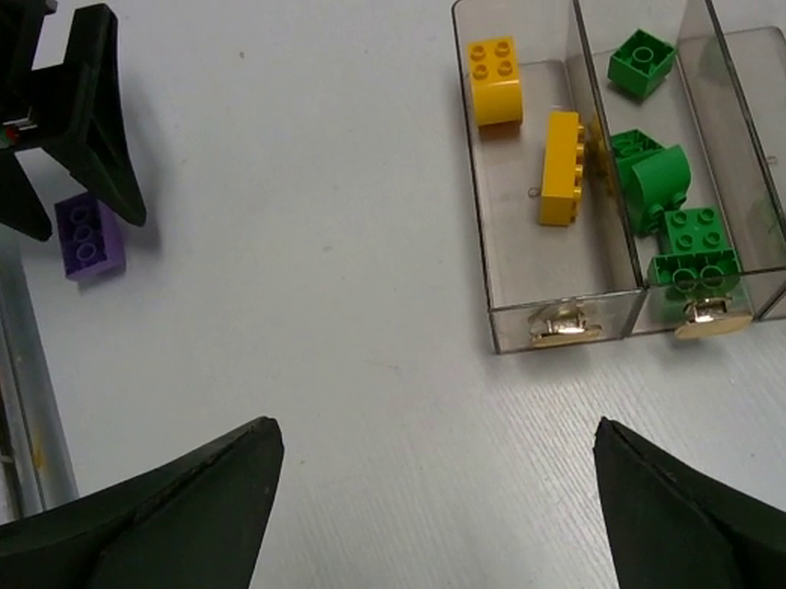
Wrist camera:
To set a block down between the purple brick @ <91, 242> and the yellow brick @ <494, 64> in the image, which side of the purple brick @ <91, 242> should it go on, left or right?
Answer: right
If the arms must not cross, with one working from the image's left and the other from its right, which object goes to the right arm, the green brick @ <640, 64> or the purple brick @ <91, 242>?
Answer: the green brick
If I push the green brick @ <640, 64> from its right side, will it move toward the centre or away from the centre of the photo?
Answer: toward the centre
